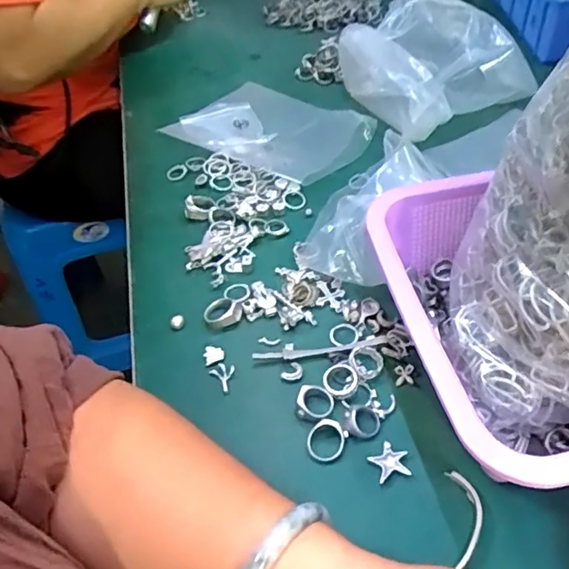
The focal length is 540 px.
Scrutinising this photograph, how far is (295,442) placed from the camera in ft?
1.112

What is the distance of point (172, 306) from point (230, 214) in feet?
0.363

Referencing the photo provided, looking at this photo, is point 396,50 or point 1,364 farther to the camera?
point 396,50

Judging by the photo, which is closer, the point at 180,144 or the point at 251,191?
the point at 251,191

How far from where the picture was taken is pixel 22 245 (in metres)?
0.938

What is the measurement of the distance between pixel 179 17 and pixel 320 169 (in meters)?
0.418

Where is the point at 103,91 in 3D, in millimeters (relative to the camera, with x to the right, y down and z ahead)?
(-252, -272, 774)

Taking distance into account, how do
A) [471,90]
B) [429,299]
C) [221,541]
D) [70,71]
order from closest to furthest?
[221,541], [429,299], [471,90], [70,71]

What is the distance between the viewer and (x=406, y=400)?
0.355m

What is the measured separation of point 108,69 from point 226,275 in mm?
446

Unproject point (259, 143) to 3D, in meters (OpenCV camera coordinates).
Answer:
(-0.024, -0.142, 0.540)

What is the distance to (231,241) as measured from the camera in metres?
0.462

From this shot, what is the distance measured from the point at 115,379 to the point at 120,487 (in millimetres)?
66

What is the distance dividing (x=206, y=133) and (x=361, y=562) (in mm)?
452

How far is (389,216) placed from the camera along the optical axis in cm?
37.8

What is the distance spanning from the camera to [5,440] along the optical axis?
23.7 cm

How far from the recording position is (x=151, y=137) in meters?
0.579

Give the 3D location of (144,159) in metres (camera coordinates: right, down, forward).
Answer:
(-0.143, -0.129, 0.563)

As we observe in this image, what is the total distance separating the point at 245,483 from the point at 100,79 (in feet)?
2.130

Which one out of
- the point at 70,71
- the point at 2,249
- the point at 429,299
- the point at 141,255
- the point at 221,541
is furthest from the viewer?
the point at 2,249

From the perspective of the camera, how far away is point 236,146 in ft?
1.749

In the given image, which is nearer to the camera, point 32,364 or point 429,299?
point 32,364

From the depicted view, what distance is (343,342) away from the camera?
39.3cm
